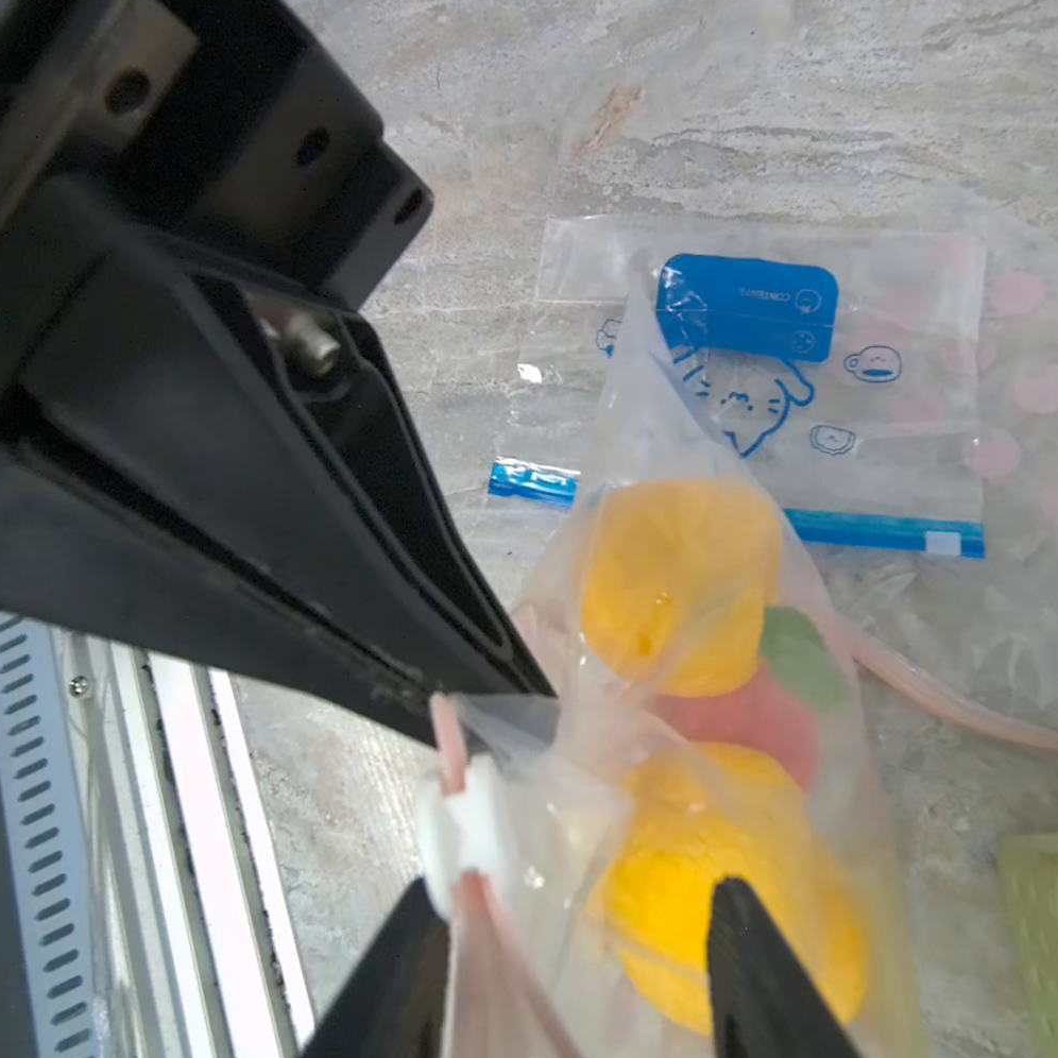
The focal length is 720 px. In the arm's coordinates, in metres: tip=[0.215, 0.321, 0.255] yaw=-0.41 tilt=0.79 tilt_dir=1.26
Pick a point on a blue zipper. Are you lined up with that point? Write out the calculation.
Blue zipper: at (760, 369)
Spot straight below the gripper: (645, 814)
Error right in the picture ≈ 0.064 m
Error up in the picture ≈ 0.204 m
Picture right, in the arm's axes = (cos(yaw), sin(yaw)) = (cos(-0.41), sin(-0.41)) = (0.917, -0.399)
Picture up, in the arm's axes = (-sin(yaw), cos(yaw)) = (0.399, 0.917)
Move = error right · picture right + error up · picture up = 0.064 · (0.917, -0.399) + 0.204 · (0.399, 0.917) = (0.140, 0.162) m
Target = tip + move = (0.215, 0.321) + (0.140, 0.162) = (0.355, 0.483) m
Distance to move = √(0.140² + 0.162²) = 0.214 m
Lined up (within 0.02 m)? 0.214 ≥ 0.02, so no
